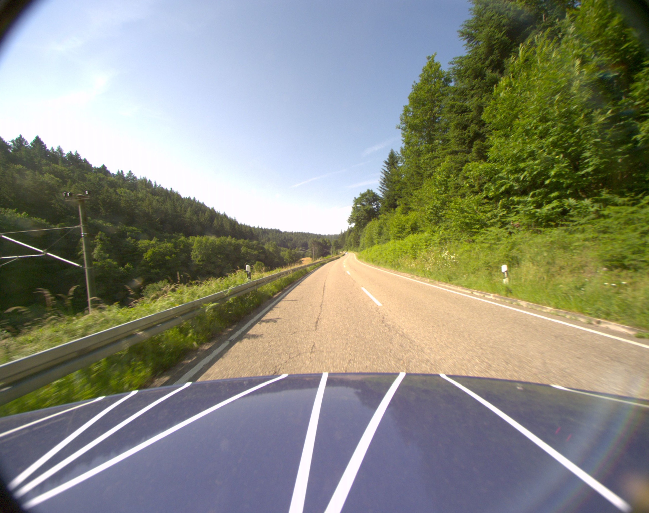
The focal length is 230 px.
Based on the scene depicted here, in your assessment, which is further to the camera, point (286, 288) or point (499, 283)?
point (286, 288)

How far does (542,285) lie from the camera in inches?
254

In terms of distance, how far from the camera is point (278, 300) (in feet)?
28.9

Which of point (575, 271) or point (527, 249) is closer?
point (575, 271)

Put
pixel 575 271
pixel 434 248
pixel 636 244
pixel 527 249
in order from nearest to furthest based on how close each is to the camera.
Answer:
pixel 636 244
pixel 575 271
pixel 527 249
pixel 434 248

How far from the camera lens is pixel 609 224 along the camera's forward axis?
653 centimetres

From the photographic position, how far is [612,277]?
5355mm

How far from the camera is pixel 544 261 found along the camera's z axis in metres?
7.15

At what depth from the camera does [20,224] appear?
6877 centimetres

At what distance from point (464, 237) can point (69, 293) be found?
387 ft

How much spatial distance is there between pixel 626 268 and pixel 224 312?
32.5ft

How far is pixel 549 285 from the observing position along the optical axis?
6.34 meters

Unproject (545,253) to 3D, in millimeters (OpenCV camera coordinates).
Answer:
(7094, -165, 7366)

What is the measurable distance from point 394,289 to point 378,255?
67.5 feet

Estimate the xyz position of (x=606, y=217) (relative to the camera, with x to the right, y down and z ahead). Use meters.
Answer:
(8.34, -1.22, 6.78)

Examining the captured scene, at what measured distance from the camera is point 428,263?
15.8 metres

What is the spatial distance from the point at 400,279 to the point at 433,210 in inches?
325

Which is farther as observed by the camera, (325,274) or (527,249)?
(325,274)

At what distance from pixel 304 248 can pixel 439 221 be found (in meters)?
47.5

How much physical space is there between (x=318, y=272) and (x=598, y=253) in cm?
1876

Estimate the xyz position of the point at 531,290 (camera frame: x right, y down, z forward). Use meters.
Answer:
(5.99, 0.91, 6.64)

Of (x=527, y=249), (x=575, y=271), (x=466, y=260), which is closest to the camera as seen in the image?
(x=575, y=271)

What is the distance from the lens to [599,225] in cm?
754
